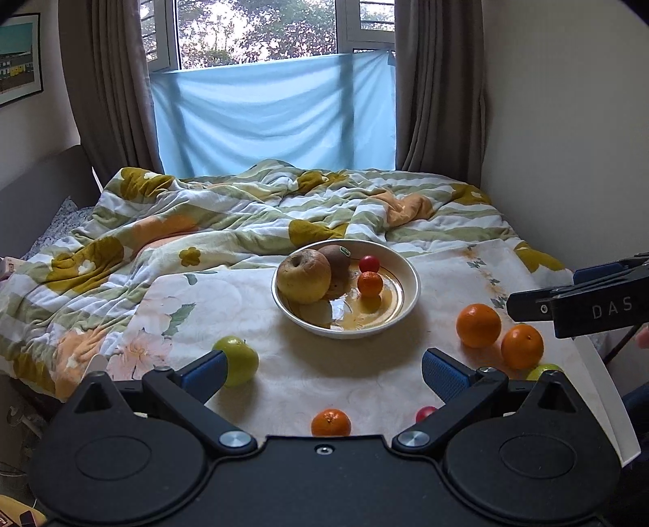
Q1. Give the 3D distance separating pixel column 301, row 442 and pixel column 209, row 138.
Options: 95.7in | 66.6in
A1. 66.6in

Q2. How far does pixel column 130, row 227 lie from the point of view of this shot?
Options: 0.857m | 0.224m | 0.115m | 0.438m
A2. 0.857m

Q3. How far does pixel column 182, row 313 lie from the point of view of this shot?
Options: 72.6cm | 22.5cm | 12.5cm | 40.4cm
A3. 40.4cm

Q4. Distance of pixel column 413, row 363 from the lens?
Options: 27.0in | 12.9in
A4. 12.9in

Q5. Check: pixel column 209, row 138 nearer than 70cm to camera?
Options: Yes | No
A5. No

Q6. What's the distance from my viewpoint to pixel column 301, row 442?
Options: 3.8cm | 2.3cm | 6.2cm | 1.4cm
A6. 6.2cm

